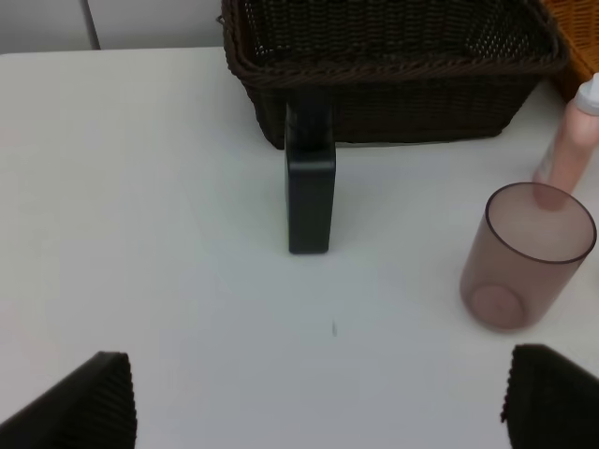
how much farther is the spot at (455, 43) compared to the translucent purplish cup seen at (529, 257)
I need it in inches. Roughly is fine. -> The gap is 11 inches.
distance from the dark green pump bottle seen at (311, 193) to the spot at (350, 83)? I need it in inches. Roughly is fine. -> Looks like 5 inches.
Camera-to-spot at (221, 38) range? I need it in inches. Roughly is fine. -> The spot at (221, 38) sits about 26 inches away.
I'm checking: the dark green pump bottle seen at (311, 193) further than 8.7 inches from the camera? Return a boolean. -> True
